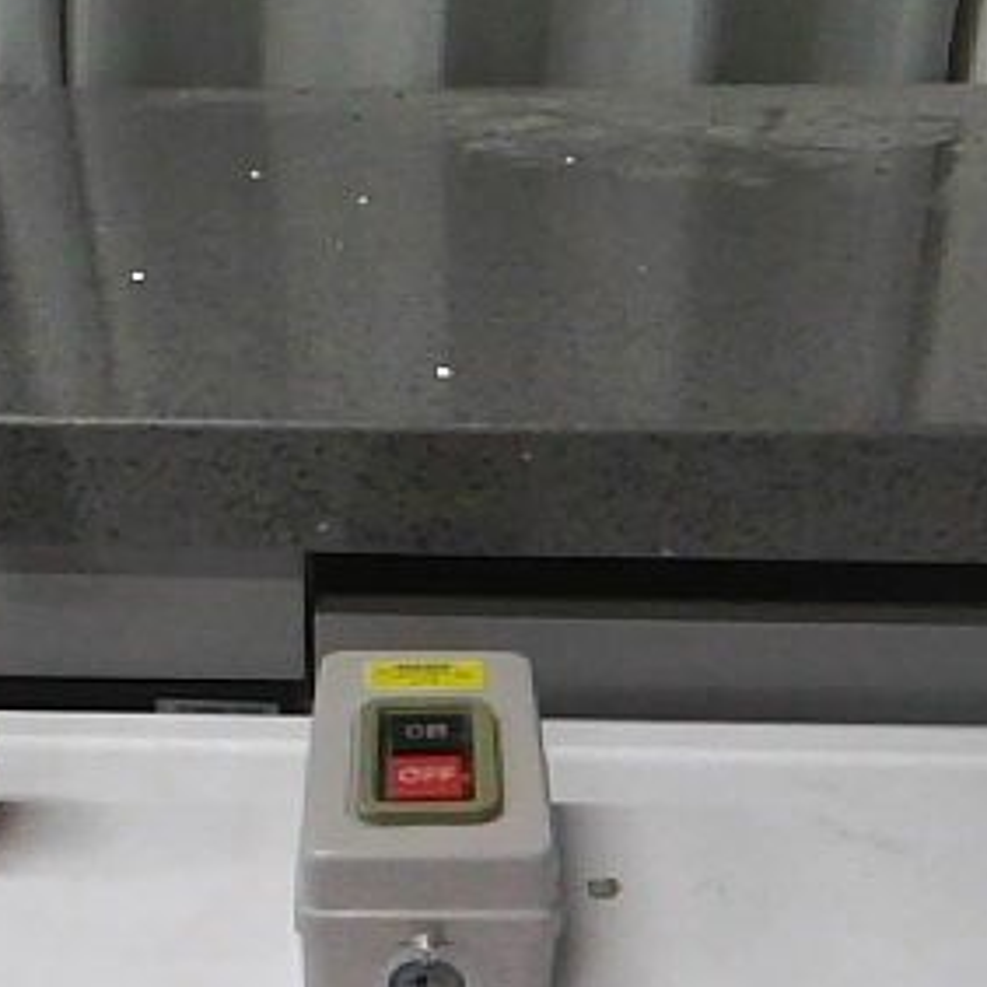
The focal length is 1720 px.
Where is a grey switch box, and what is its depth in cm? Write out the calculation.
Position in the image: (425, 855)
Edge pixels: (302, 840), (554, 840)
Span in pixels = 554 − 302 = 252 px
True span ≈ 5.5 cm
Distance = focal length × true span / span in pixels = 1720 × 5.5 / 252 = 37.5 cm
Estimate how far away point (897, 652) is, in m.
0.514
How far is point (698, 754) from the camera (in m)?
0.505
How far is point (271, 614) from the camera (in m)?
0.524
